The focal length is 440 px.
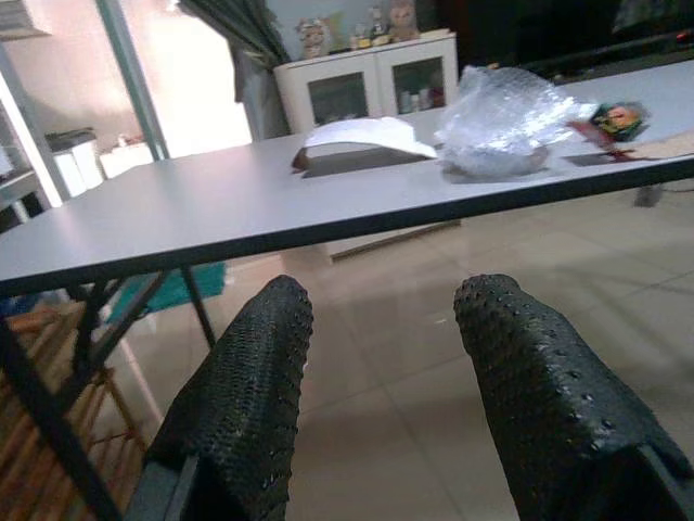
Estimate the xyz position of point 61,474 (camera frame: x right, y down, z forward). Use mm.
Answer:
(-505, 378, 769)

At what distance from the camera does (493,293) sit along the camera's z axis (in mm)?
87

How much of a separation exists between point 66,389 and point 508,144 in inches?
26.98

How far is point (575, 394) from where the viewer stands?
0.061 m

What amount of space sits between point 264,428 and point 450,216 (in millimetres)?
420

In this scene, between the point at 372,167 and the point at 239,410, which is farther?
the point at 372,167

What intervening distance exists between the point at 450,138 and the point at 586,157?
151mm

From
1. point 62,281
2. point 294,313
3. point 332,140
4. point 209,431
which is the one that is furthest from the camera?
point 332,140

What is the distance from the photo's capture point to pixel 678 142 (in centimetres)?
47.3

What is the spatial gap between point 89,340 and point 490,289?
2.512 ft

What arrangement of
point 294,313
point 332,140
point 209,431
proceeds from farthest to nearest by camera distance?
point 332,140 > point 294,313 > point 209,431

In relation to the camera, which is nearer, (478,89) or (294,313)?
(294,313)

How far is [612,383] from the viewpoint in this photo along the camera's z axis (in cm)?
6.2

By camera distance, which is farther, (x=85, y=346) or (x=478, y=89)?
(x=85, y=346)

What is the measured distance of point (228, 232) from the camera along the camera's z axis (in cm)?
47.9

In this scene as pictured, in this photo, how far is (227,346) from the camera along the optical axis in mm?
73

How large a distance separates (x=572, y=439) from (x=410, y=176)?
0.509 metres

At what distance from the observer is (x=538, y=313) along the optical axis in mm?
75

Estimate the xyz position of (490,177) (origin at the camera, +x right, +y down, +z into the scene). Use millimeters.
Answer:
(155, -89, 489)

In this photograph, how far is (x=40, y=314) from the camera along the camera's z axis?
2.924ft

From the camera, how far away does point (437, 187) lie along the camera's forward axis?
494 mm

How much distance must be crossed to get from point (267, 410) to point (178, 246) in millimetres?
437

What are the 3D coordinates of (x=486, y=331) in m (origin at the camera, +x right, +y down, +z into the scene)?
(0.026, 0.014, 0.084)
